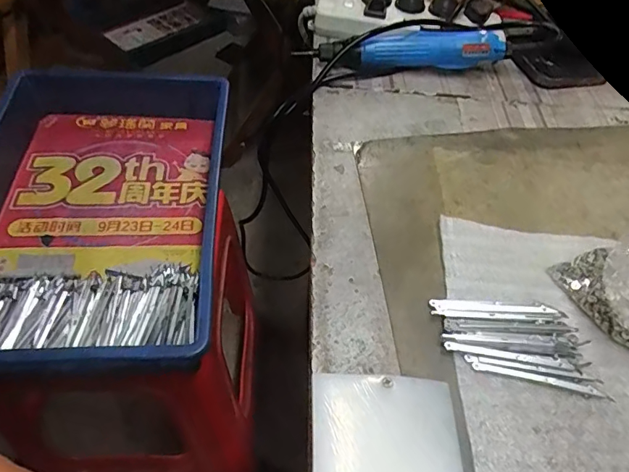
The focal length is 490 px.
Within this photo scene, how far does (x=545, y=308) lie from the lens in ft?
1.19

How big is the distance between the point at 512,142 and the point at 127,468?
68.2cm

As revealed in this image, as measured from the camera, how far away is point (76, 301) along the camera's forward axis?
19.07 inches

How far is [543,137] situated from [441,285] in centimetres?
22.6

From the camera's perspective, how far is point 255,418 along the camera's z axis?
927 millimetres

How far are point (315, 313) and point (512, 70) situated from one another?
0.39 m

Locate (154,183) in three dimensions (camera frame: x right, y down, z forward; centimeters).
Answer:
(-20.7, -6.8, 63.0)

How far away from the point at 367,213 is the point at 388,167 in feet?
0.20

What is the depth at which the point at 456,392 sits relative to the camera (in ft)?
1.08

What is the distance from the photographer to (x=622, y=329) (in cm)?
35.6

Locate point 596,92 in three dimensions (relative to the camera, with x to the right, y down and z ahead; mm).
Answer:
(316, -161, 544)

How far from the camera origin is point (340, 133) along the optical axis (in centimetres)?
48.1

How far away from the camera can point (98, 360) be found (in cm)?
42.9

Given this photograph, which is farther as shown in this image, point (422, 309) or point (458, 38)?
point (458, 38)

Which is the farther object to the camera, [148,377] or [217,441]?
[217,441]

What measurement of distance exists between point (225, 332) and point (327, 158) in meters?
0.64

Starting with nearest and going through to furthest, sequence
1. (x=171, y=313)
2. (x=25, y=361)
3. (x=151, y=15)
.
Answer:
(x=25, y=361), (x=171, y=313), (x=151, y=15)

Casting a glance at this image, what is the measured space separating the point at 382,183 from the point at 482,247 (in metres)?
0.11

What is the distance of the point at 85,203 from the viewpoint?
0.60 meters

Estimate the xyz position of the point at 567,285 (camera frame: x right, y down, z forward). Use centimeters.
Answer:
(20.1, 3.9, 38.7)

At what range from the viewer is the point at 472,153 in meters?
0.47

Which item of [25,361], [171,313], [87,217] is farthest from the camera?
[87,217]
